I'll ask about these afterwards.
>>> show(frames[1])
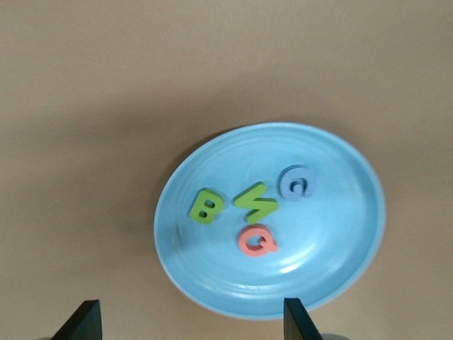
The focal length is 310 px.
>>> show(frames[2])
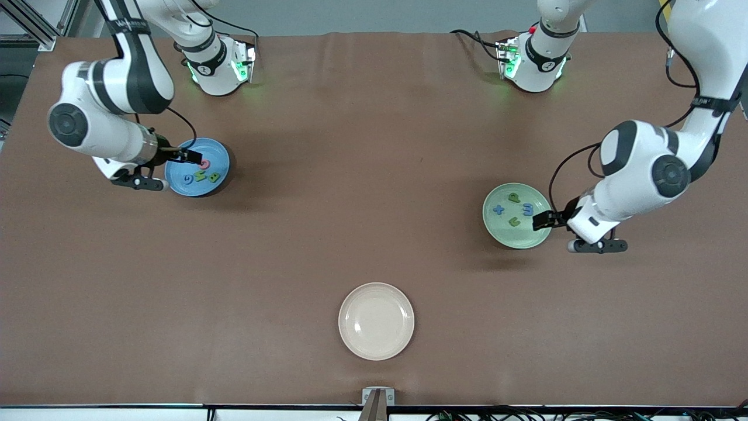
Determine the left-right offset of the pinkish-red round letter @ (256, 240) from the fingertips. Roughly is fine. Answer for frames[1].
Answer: Right by 5 cm.
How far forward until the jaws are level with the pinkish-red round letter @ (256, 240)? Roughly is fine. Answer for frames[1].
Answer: Around 13 cm.
